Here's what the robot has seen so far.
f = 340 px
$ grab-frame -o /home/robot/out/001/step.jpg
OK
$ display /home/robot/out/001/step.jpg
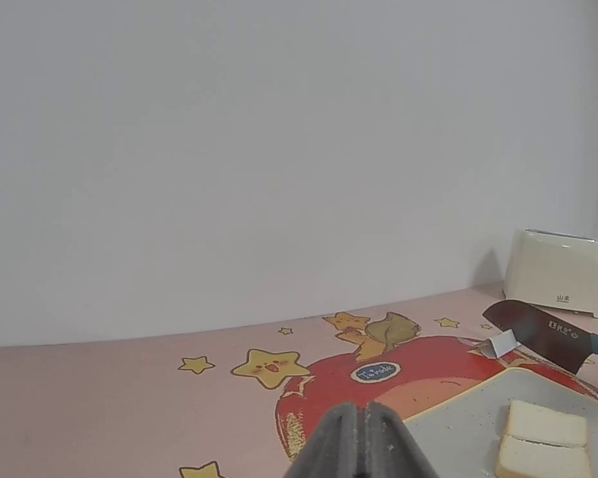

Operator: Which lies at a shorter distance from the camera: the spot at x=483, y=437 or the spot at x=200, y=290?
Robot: the spot at x=483, y=437
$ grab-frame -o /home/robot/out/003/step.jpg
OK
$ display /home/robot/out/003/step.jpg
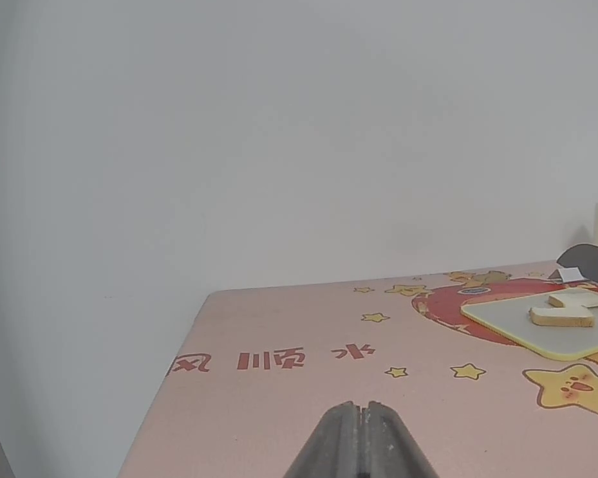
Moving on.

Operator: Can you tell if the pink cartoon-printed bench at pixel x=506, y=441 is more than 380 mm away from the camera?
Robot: no
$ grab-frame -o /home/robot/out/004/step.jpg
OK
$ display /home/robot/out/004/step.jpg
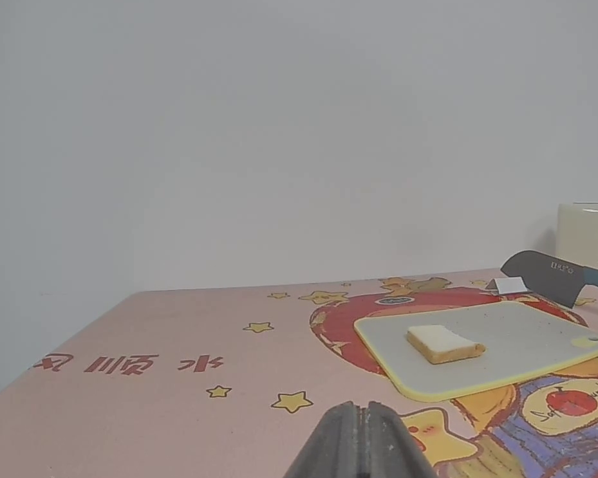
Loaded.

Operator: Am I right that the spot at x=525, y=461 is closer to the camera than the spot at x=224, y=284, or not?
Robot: yes
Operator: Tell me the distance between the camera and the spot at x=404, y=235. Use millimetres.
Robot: 698 mm
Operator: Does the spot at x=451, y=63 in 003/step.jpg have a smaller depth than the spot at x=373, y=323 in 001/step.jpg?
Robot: no
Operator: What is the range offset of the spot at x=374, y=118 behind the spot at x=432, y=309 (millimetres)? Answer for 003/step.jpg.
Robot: 224 mm
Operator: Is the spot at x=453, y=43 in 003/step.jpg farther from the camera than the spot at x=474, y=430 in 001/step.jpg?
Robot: yes
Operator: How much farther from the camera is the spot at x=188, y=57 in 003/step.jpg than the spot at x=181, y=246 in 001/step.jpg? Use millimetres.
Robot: 210 mm
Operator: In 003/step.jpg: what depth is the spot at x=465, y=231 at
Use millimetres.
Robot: 714 mm
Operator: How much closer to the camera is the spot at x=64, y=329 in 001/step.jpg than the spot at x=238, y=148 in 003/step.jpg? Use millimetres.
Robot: 292 mm
